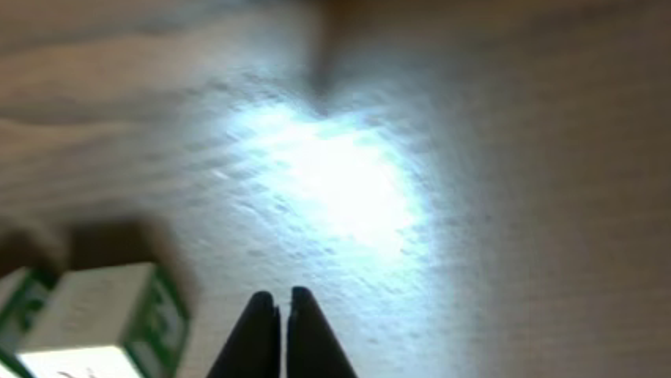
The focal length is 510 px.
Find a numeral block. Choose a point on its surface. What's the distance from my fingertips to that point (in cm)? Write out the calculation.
Where the fingertips would meet: pixel (271, 331), depth ~ 9.5 cm
Numeral block: pixel (100, 352), depth ~ 12.6 cm
Forward = object depth - fingertip depth = 12.6 - 9.5 = 3.1 cm
Right of the fingertips ~ -4.3 cm
Down from the fingertips ~ 1.7 cm
Total distance = sqrt(forward**2 + right**2 + down**2) = sqrt(3.1**2 + (-4.3)**2 + 1.7**2) = 5.6 cm
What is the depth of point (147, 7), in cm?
10.9
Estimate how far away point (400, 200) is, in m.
0.13
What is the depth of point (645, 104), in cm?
10.6
